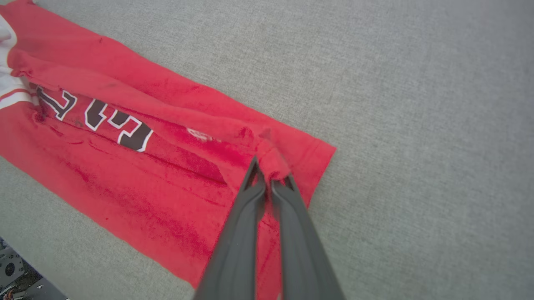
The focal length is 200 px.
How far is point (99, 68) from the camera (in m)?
0.200
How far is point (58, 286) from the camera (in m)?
0.171
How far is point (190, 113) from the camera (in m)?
0.154
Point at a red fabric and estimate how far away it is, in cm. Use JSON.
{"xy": [137, 183], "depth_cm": 16.6}
